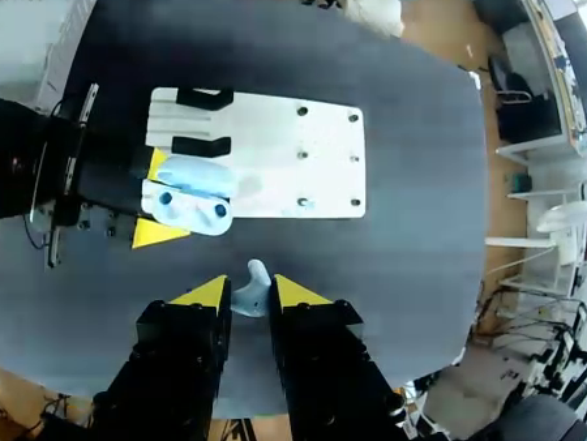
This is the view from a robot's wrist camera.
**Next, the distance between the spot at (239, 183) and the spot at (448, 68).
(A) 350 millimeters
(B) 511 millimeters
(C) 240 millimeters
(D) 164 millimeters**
(B) 511 millimeters

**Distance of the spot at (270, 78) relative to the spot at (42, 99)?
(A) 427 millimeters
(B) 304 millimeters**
(B) 304 millimeters

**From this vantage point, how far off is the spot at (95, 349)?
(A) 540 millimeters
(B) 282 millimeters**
(B) 282 millimeters

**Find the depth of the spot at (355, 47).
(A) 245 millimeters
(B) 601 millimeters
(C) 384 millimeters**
(C) 384 millimeters

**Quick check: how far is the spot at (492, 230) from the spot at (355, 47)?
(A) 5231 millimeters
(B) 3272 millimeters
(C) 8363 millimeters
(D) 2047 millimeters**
(D) 2047 millimeters

